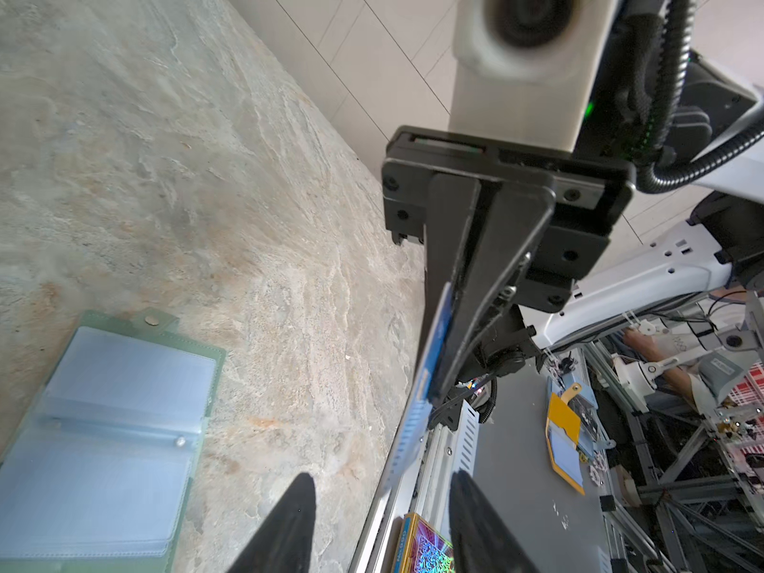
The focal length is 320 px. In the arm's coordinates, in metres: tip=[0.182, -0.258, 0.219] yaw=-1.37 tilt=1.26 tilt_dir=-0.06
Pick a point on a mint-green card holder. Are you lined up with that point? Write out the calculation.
Mint-green card holder: pixel (87, 436)
Spot straight below the gripper: (183, 552)
Gap right in the picture ~ -0.081 m
Gap up in the picture ~ 0.053 m
Picture right, in the arm's axes = (cos(yaw), sin(yaw)) = (cos(-1.37), sin(-1.37)) = (0.199, -0.980)
Picture up, in the arm's axes = (-sin(yaw), cos(yaw)) = (0.980, 0.199)
Move = gap right * picture right + gap up * picture up = -0.081 * (0.199, -0.980) + 0.053 * (0.980, 0.199) = (0.036, 0.090) m
Target = tip + move = (0.182, -0.258) + (0.036, 0.090) = (0.218, -0.168) m
Distance to move = sqrt(0.036**2 + 0.090**2) = 0.097 m
Lined up (within 0.02 m)? 0.097 >= 0.02, so no
